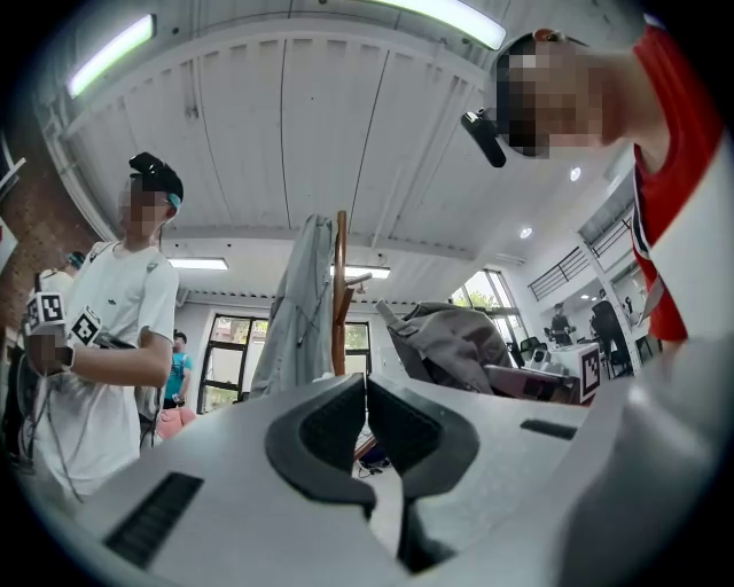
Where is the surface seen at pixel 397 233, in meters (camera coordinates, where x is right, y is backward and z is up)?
(0.400, -2.226, 0.783)

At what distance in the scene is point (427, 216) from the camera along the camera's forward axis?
198.8 cm

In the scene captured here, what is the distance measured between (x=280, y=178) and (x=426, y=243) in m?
2.034

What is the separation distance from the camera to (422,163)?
141.3 centimetres

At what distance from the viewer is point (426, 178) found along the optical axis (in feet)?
5.102

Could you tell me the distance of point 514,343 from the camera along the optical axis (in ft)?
12.587

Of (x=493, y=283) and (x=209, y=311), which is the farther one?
(x=493, y=283)

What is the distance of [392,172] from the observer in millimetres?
1498

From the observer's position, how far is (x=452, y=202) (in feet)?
5.936

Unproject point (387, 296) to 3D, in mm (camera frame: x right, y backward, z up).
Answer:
(419, -3665, -98)

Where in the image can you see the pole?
[341, 298]

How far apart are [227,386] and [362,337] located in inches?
124.03

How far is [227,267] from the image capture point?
2.009 metres

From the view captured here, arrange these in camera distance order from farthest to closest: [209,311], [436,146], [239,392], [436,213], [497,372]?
[209,311]
[239,392]
[436,213]
[436,146]
[497,372]

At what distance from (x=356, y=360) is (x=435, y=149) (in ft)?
11.638

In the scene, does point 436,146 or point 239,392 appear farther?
point 239,392

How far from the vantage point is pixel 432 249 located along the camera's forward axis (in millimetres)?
2429

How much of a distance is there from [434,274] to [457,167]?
1901 mm
